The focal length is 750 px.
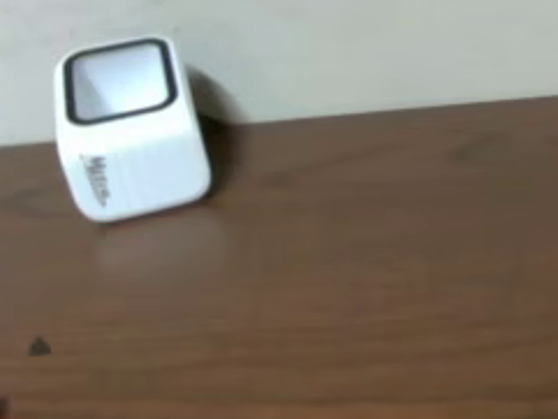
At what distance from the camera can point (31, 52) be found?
2.110 ft

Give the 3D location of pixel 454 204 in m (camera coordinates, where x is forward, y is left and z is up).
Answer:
(0.456, -0.109, 0.003)

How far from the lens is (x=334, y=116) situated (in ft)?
2.018

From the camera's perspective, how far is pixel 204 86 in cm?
62.8

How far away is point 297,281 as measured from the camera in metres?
0.424

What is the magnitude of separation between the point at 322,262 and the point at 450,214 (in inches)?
3.30

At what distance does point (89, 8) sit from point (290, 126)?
0.172 m

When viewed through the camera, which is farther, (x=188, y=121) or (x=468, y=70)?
(x=468, y=70)

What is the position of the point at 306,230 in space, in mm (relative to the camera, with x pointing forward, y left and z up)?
(470, -19, -13)

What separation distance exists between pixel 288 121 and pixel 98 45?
149mm

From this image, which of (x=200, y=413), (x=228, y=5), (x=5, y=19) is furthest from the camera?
(x=5, y=19)

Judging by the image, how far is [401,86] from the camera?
23.29 inches

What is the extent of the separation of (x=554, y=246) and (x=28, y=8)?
44.0 centimetres

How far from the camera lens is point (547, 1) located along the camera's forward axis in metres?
0.532

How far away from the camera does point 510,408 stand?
0.304 metres

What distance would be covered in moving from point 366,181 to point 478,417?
0.756 feet

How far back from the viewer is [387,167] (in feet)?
1.701

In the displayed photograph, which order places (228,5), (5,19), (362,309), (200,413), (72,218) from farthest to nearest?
(5,19) > (228,5) > (72,218) > (362,309) > (200,413)

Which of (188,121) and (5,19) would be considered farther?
(5,19)

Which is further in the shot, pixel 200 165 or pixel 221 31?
pixel 221 31

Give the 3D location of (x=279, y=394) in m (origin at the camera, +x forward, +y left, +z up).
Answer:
(0.348, -0.002, -0.084)

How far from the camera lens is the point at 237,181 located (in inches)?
21.57

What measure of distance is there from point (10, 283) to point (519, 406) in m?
0.319
